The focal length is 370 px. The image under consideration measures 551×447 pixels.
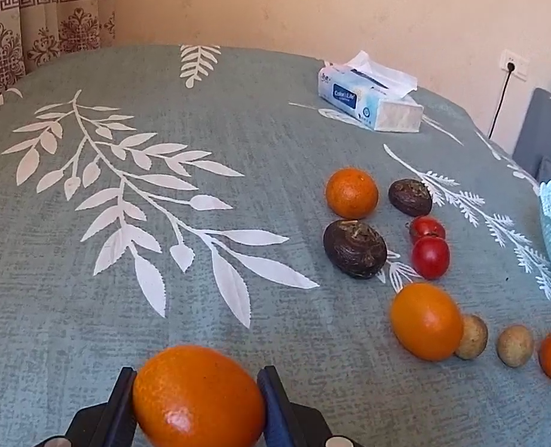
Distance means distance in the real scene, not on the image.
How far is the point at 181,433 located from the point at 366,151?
35.4 centimetres

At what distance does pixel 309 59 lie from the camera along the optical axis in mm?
601

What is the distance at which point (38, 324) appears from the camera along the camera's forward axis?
0.146 metres

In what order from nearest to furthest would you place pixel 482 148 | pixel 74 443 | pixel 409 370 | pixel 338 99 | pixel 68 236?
pixel 74 443 < pixel 409 370 < pixel 68 236 < pixel 338 99 < pixel 482 148

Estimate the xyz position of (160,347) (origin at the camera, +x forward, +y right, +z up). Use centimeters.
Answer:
(15.6, -5.2, -5.7)

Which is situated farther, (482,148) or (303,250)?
(482,148)

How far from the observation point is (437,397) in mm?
163

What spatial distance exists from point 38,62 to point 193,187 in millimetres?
515

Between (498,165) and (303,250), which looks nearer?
(303,250)

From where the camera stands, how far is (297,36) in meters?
1.133

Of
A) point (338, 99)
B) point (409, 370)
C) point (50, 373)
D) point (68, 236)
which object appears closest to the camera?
point (50, 373)

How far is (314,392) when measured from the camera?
0.154m

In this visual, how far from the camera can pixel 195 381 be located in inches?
3.53

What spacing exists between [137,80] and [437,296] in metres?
0.448

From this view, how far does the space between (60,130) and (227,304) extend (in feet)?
0.832

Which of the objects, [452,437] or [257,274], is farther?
[257,274]

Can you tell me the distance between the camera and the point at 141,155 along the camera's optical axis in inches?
11.71

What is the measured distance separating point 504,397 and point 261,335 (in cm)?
15.2

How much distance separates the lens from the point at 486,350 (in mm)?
199

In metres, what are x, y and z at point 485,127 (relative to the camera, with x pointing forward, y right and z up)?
(1.418, 0.951, 0.455)

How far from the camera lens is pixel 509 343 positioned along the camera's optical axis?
189mm

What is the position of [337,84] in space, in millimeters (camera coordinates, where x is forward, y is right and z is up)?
(476, 90, 190)

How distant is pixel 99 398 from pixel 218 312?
0.074 m
